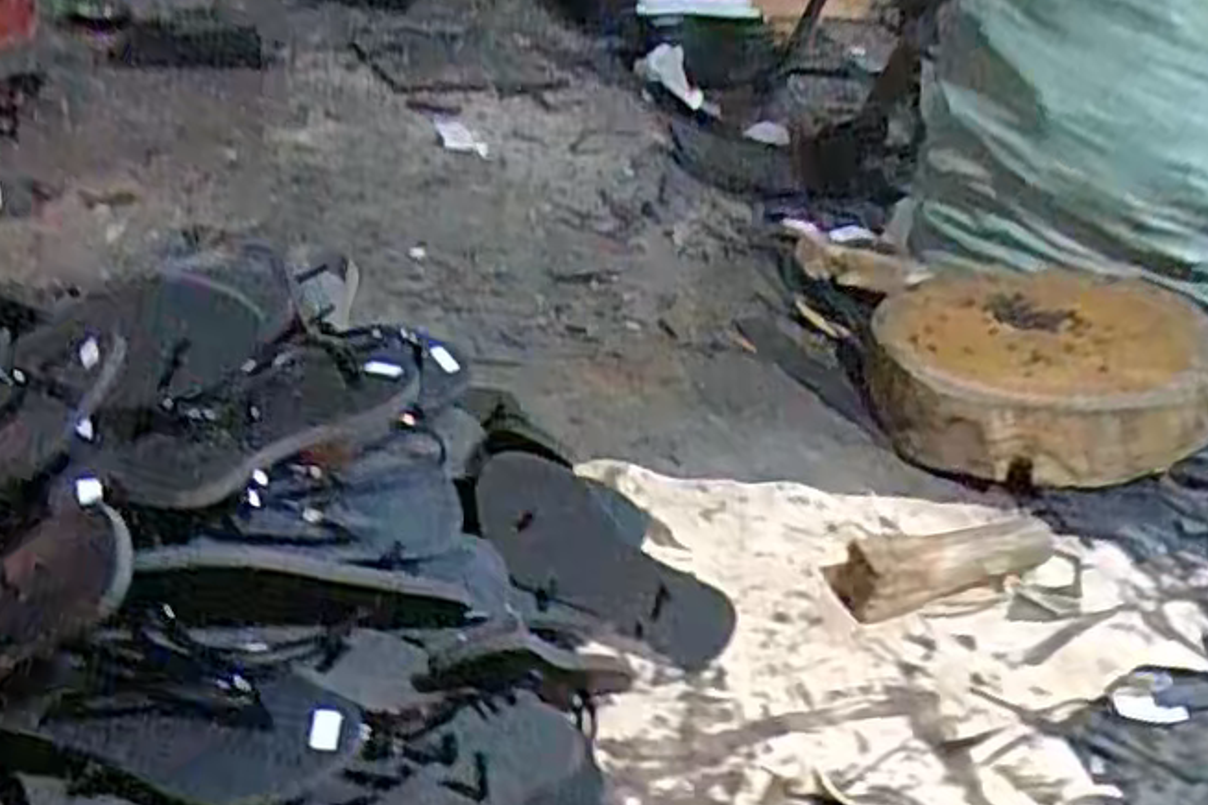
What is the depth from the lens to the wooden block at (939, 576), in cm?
104.5
